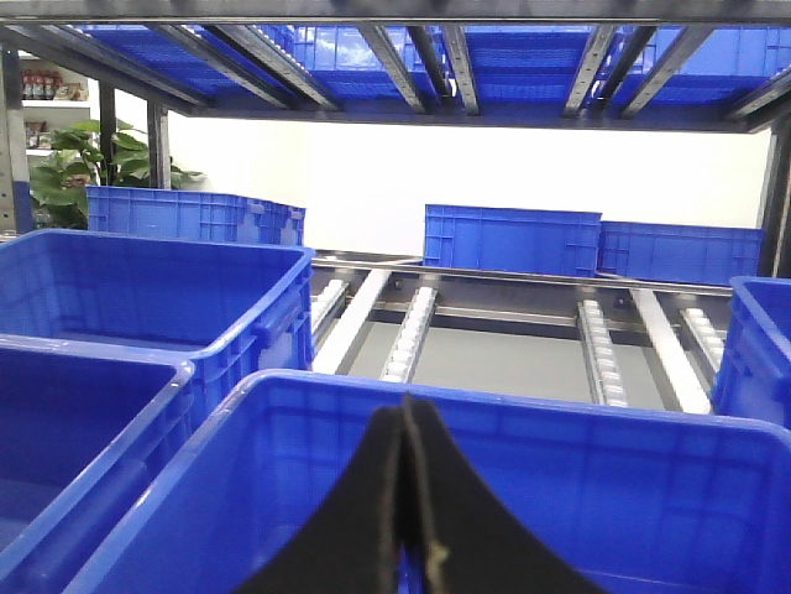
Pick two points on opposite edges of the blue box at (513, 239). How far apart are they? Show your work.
True size ≈ 41.6 cm
Edge pixels: (425, 233), (598, 245)
Size in the image = √((598 - 425)² + (245 - 233)²) = 173 px
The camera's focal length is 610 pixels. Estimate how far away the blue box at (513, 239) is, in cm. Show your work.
Depth = focal length × true size / size in the image = 610 × 41.6 / 173 = 146.7 cm
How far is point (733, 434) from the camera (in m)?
0.456
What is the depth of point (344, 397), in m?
0.506
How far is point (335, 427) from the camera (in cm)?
51.9
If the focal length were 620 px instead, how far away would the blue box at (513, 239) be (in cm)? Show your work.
Depth = focal length × true size / size in the image = 620 × 41.6 / 173 = 149.1 cm
